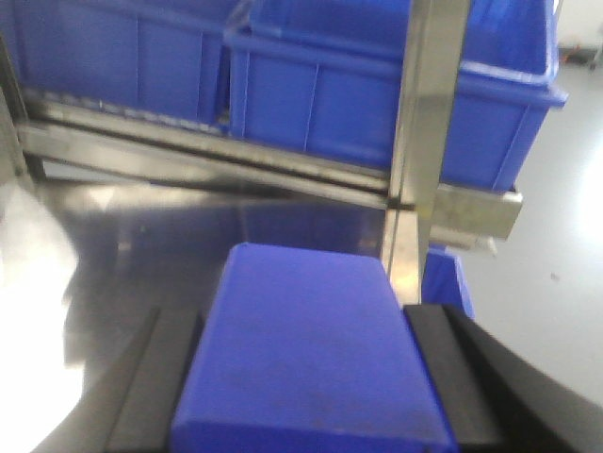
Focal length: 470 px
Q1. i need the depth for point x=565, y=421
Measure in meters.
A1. 0.068 m

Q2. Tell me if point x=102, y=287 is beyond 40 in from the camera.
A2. nope

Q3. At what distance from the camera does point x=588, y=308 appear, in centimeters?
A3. 157.3 cm

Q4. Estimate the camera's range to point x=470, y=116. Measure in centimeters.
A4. 64.7 cm

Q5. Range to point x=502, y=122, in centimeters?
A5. 64.3 cm

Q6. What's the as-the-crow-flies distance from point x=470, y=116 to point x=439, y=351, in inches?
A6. 24.0 in

